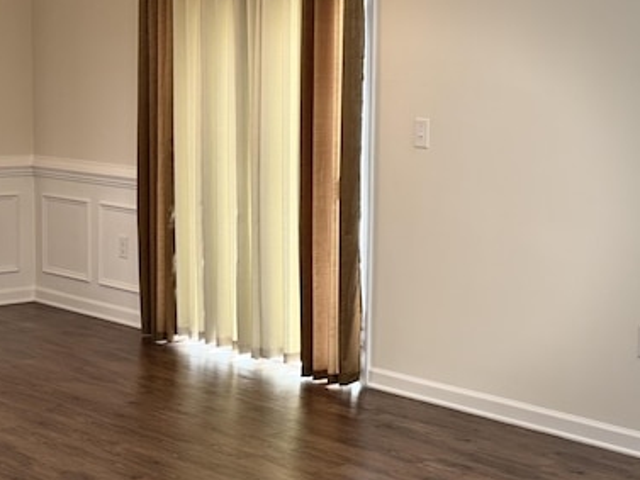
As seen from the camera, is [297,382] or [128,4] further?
[128,4]

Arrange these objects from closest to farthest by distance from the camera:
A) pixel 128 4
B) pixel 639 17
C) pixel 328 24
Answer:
pixel 639 17 < pixel 328 24 < pixel 128 4

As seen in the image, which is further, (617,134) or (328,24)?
(328,24)

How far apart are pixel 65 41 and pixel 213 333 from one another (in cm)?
223

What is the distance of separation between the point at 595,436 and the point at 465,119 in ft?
4.73

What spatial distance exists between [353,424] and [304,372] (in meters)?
0.71

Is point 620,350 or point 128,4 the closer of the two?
point 620,350

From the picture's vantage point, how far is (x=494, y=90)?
16.2 feet

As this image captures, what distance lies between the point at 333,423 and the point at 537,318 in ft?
3.17

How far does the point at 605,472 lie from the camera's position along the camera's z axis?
4.38 metres

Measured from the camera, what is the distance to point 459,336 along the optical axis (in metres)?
5.18

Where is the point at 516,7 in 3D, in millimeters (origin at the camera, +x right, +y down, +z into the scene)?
(818, -967, 4833)

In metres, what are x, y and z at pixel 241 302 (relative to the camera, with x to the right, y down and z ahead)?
(-0.39, 0.32, 5.99)

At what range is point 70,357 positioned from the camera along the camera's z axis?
6147mm

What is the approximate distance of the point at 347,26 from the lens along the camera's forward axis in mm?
5319

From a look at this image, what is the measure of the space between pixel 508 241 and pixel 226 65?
1.92 m

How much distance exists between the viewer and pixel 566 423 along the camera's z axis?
4785 mm

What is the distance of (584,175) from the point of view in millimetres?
4647

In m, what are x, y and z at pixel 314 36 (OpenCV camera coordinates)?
(-0.02, -0.94, 5.43)

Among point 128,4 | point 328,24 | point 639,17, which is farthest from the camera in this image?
point 128,4

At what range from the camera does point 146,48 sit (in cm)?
637

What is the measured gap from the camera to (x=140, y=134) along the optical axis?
6.44 meters

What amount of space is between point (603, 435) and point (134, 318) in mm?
3136
